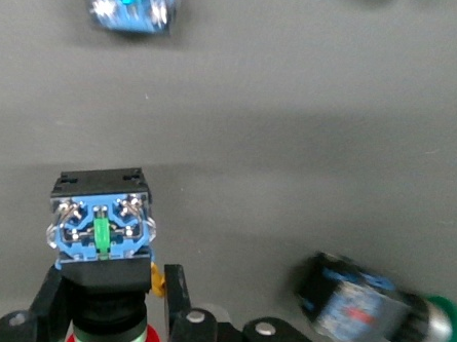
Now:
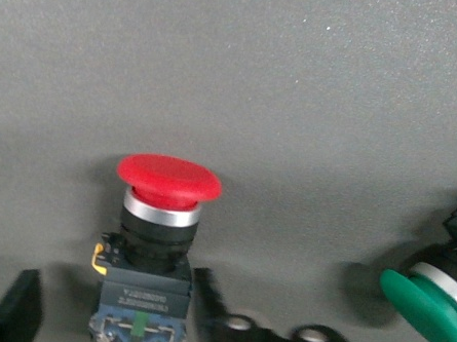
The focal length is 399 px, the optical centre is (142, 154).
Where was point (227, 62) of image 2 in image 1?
out of view
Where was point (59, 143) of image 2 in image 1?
out of view
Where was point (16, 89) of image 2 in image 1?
out of view
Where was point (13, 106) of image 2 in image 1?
out of view
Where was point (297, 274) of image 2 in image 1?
out of view
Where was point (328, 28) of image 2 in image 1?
out of view
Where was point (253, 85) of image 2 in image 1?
out of view
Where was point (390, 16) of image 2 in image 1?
out of view
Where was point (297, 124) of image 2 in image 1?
out of view
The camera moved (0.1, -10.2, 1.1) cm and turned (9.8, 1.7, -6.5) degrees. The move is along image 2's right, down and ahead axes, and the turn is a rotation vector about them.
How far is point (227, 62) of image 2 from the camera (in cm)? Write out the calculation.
Same point in image 1: out of view, so can't triangulate
Depth ≈ 15.8 cm
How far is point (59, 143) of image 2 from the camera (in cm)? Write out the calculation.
Same point in image 1: out of view, so can't triangulate
Depth ≈ 16.3 cm
